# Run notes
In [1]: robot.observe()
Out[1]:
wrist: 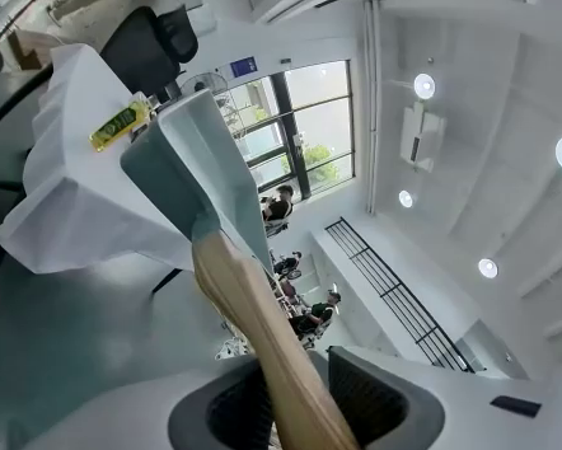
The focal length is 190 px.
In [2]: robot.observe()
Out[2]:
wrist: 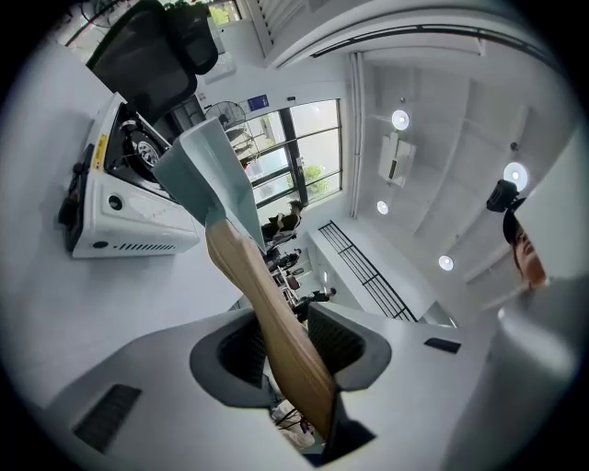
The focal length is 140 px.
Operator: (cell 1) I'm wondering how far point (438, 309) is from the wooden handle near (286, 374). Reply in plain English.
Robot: Close to 5.40 metres.
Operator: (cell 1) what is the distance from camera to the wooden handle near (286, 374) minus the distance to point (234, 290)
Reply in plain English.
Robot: I'd say -0.02 metres.
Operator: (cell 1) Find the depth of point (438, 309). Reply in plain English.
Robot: 3.42 metres or so.
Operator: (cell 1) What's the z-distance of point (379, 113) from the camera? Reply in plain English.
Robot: I'd say 3.77 metres.
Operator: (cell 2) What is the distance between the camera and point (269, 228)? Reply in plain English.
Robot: Close to 2.05 metres.
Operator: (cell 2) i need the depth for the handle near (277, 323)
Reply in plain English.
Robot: About 0.08 metres.
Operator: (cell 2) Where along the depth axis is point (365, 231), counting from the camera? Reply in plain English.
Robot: Roughly 5.19 metres.
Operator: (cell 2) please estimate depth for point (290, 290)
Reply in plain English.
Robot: The camera is 2.75 metres from point (290, 290).
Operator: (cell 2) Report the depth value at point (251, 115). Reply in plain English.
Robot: About 2.37 metres from the camera.
